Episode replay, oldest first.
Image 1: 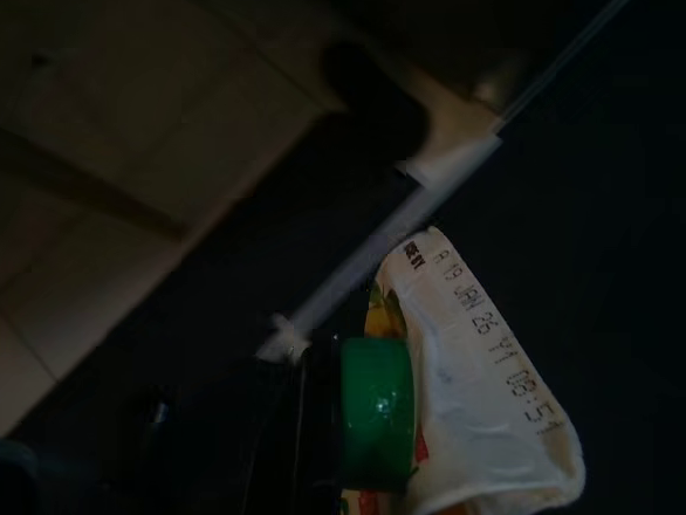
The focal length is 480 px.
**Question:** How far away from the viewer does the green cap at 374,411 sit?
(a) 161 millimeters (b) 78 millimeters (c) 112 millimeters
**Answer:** b

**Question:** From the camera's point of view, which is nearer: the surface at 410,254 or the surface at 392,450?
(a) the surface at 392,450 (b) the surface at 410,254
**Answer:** a

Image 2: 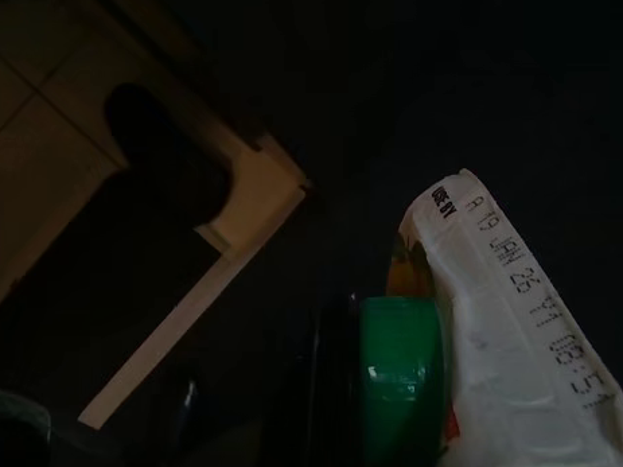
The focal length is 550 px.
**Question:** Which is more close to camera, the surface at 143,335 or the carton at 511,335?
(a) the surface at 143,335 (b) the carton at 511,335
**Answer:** b

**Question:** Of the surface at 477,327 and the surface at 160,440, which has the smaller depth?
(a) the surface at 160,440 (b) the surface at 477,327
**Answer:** b

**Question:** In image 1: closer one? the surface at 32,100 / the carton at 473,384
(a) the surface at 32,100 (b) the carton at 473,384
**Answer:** b

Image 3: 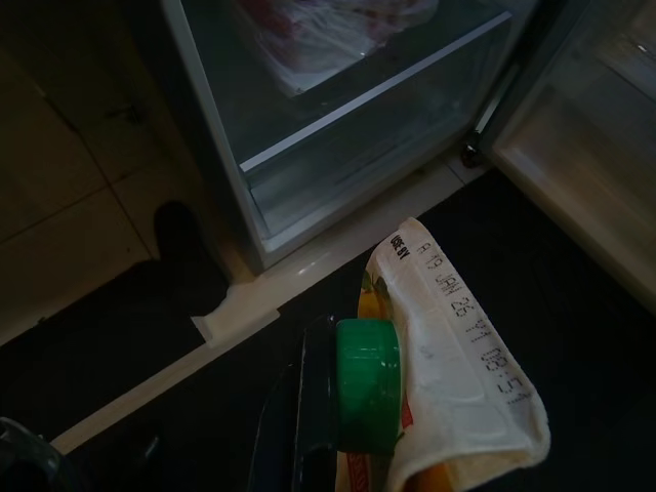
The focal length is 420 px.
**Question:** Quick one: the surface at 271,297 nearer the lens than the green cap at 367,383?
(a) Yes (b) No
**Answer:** b

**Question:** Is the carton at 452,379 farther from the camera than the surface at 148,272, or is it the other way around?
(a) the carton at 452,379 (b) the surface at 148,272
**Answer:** b

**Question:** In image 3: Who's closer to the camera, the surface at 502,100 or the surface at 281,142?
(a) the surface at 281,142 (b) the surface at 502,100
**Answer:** a

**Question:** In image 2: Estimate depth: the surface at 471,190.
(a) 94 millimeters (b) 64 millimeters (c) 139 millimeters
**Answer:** a

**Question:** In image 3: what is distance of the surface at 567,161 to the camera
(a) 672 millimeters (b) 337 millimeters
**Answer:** a

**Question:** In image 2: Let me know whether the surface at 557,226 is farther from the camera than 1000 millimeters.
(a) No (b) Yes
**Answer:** a

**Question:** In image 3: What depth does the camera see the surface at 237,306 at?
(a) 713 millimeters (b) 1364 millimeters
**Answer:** a

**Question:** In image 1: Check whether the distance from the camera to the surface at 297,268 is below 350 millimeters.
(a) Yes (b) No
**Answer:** b

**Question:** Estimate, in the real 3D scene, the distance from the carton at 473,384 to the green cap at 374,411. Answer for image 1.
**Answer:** 16 millimeters.

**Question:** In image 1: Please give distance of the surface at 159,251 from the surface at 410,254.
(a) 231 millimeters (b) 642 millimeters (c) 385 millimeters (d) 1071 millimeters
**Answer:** b

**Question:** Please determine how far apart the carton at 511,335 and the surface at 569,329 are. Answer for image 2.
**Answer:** 7 millimeters.

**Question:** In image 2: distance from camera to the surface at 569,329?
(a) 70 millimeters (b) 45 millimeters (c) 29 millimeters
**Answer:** a

